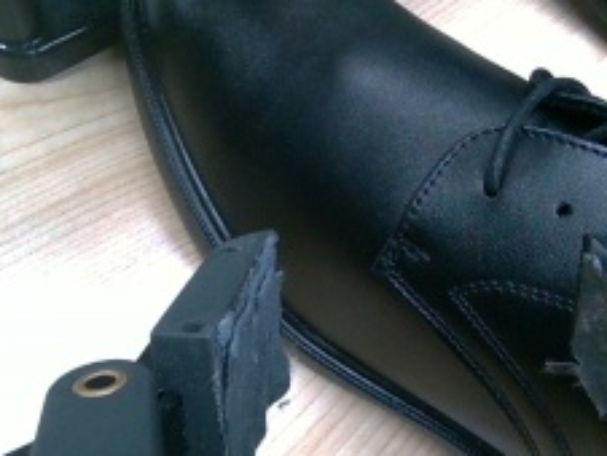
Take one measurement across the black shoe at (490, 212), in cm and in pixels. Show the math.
Physical span ≈ 10.2 cm
Edge pixels: (348, 380), (589, 96)
Span in the image = √((589 - 348)² + (380 - 96)²) = 372 px
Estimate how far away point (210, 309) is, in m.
0.076
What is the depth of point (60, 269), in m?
0.172
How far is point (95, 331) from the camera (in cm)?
17.0
